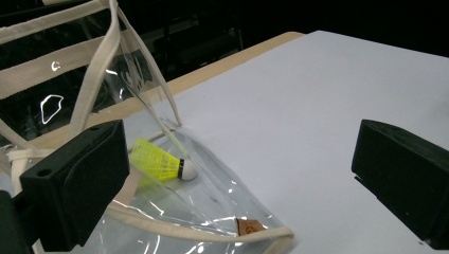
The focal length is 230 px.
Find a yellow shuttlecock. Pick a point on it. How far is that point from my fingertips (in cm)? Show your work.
Where the fingertips would meet: pixel (244, 142), depth: about 11.4 cm
Yellow shuttlecock: pixel (167, 167), depth: about 28.7 cm
Ahead = object depth - fingertip depth = 28.7 - 11.4 = 17.3 cm
Right of the fingertips: about -8.0 cm
Down from the fingertips: about 4.3 cm
Total distance = sqrt(ahead^2 + right^2 + down^2) = sqrt(17.3^2 + (-8.0)^2 + 4.3^2) = 19.5 cm
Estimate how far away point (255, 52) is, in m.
0.624
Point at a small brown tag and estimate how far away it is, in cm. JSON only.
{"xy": [250, 225], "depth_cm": 22.1}
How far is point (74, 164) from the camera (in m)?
0.062
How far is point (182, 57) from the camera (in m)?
1.180
